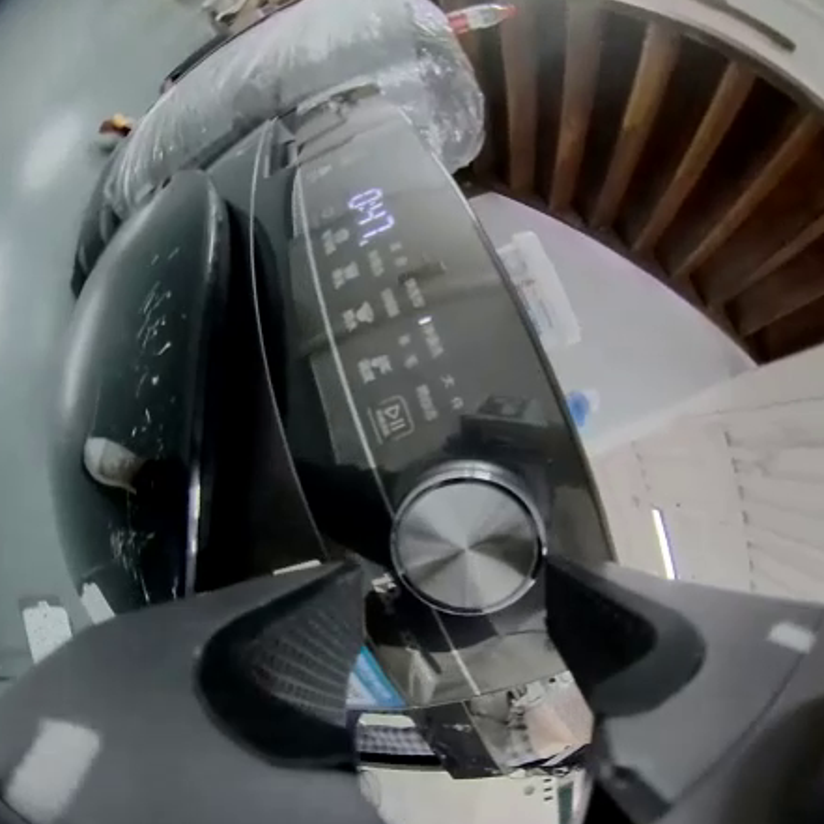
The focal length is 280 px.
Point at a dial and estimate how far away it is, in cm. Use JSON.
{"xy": [464, 546], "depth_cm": 10.8}
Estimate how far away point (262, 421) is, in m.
0.133
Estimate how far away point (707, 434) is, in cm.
200.3
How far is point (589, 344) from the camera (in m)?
1.479
